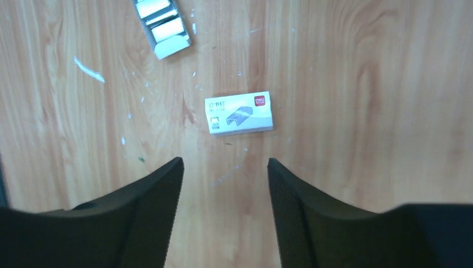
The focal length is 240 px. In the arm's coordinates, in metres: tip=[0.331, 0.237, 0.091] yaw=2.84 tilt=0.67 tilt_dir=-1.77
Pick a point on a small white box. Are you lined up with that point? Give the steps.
Small white box: at (239, 114)
Where the gripper would land if it went straight down: (234, 137)
Error right in the image ~ 0.005 m
Error up in the image ~ 0.025 m
Image right, in the arm's axes = (cos(yaw), sin(yaw)) = (cos(2.84), sin(2.84)) = (-0.955, 0.297)
Image up, in the arm's axes = (-sin(yaw), cos(yaw)) = (-0.297, -0.955)
Move = error right * image right + error up * image up = 0.005 * (-0.955, 0.297) + 0.025 * (-0.297, -0.955) = (-0.012, -0.022) m
New position = tip + move = (0.331, 0.237) + (-0.012, -0.022) = (0.319, 0.215) m
Distance to move = sqrt((-0.012)**2 + (-0.022)**2) = 0.025 m
Lined up (within 0.02 m)? 0.025 >= 0.02, so no
